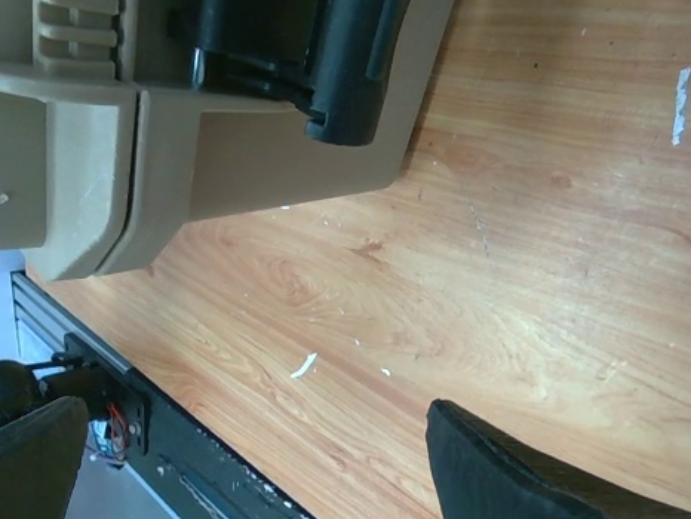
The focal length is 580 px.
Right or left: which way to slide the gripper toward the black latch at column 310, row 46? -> Right!
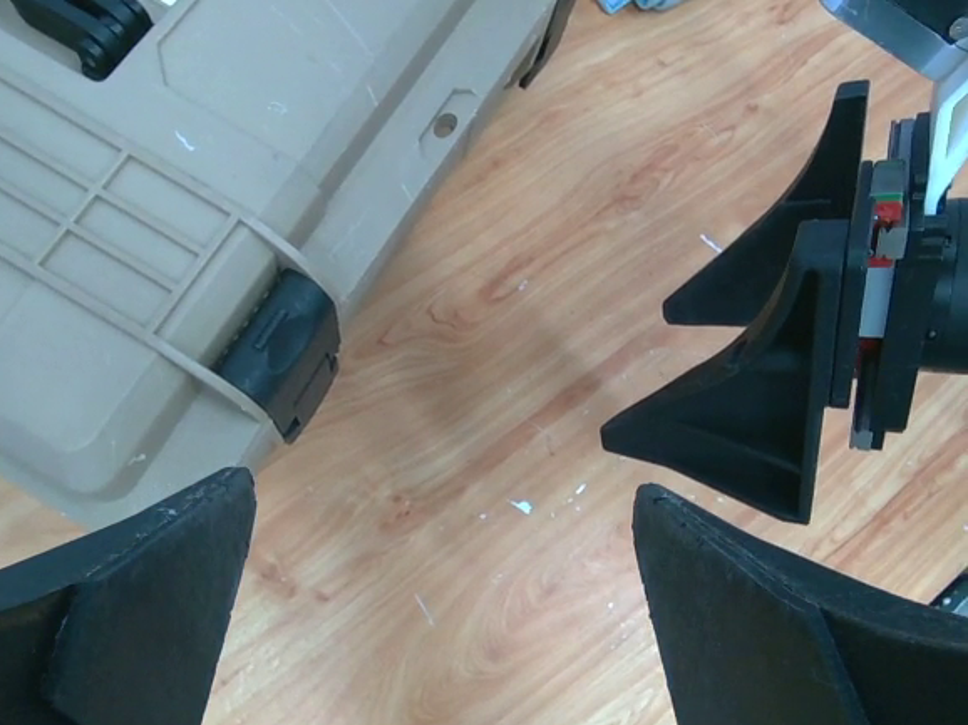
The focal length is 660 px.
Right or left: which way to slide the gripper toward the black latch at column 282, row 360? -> Left!
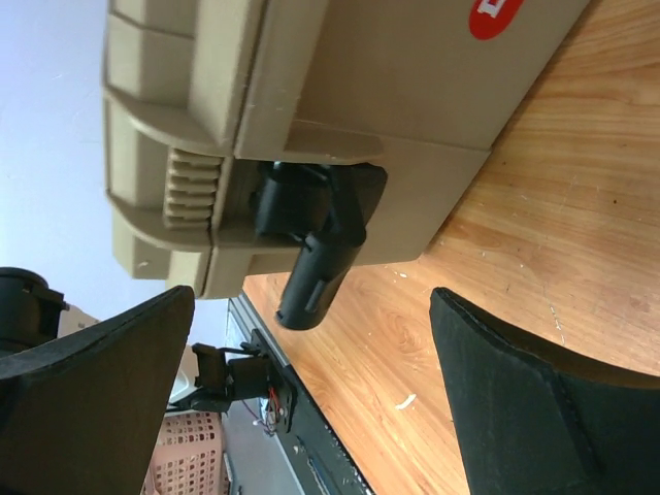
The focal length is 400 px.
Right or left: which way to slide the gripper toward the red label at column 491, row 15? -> Right!
